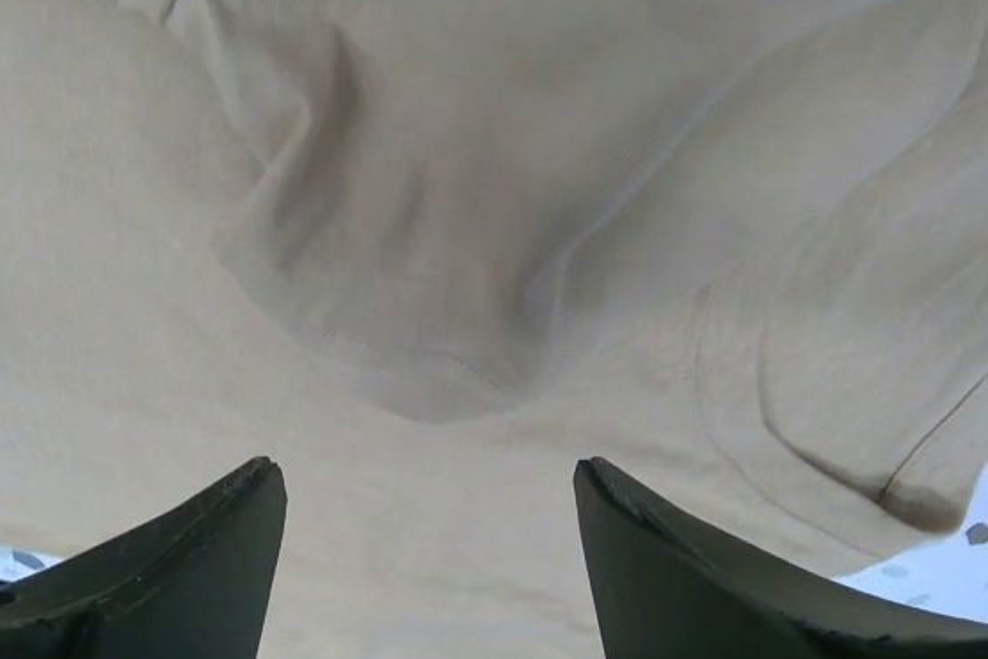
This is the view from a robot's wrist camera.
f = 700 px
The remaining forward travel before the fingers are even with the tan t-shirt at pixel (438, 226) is 0.064 m.
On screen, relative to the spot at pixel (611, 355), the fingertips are lower.
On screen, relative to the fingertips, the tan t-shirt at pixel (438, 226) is higher.
